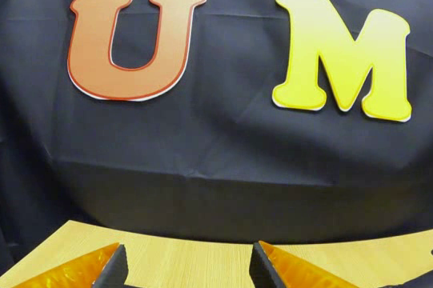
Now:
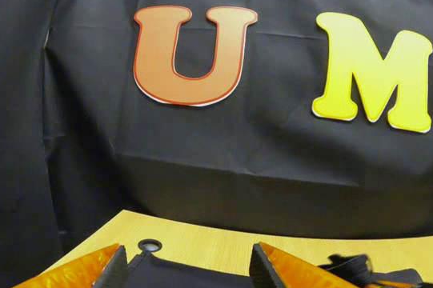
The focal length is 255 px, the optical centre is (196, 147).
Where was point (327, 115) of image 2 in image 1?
[291, 105]
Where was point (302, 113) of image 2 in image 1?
[261, 103]
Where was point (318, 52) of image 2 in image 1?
[278, 33]
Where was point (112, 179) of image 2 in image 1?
[53, 187]
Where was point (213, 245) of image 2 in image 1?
[168, 256]
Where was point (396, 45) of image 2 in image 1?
[369, 24]
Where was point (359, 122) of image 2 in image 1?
[329, 111]
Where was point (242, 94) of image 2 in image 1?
[190, 84]
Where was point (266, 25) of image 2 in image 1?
[217, 5]
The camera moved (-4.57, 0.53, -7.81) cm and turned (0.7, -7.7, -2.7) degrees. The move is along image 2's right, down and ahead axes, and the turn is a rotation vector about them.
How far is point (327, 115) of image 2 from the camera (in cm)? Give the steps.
Same point in image 1: (291, 105)
Lens distortion: too large to triangulate
Depth ≈ 49.8 cm
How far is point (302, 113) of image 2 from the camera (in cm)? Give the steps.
Same point in image 1: (261, 103)
Lens distortion: too large to triangulate
Depth ≈ 50.9 cm
